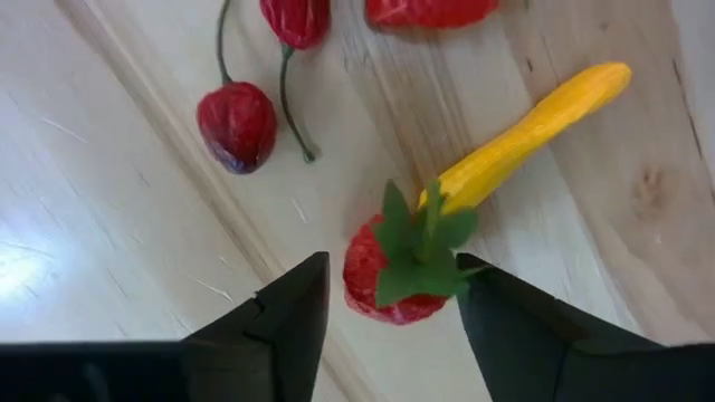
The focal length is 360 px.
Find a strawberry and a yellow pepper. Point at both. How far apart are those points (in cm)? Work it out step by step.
Strawberry: pixel (393, 271), depth: about 9.4 cm
Yellow pepper: pixel (535, 128), depth: about 10.0 cm
Gap in the image plane: about 5.5 cm
Depth gap = 10.0 - 9.4 = 0.6 cm
Straight-line distance = sqrt(gap in the image plane^2 + depth gap^2) = sqrt(5.5^2 + 0.6^2) = 5.5 cm
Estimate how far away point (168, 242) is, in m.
0.116
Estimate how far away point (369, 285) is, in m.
0.097
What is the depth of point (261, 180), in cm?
11.1
